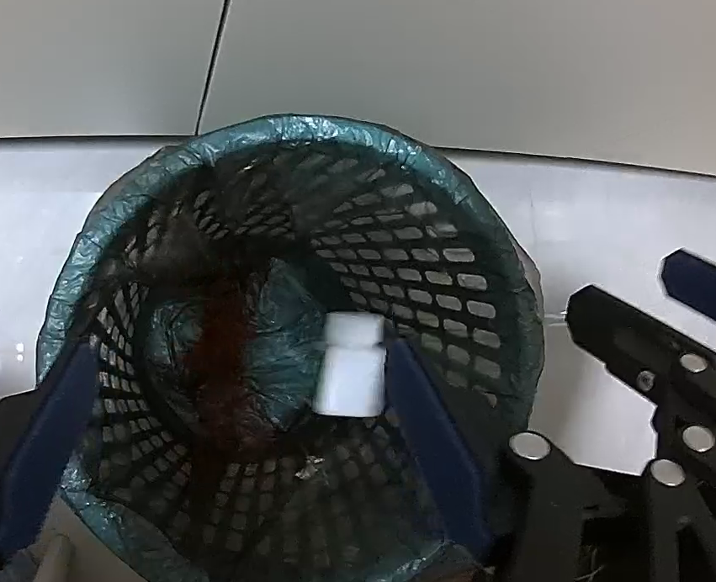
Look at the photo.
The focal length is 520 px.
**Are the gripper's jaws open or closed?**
open

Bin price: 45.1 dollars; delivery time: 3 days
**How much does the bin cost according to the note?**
The bin costs 45.1 dollars.

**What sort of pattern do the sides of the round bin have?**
a grid of small openings

**depth of the teal bag at (76, 275)
Round it. Answer in a sentence.**
I'd estimate 0.22 metres.

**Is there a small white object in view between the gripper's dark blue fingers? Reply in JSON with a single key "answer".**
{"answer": "yes"}

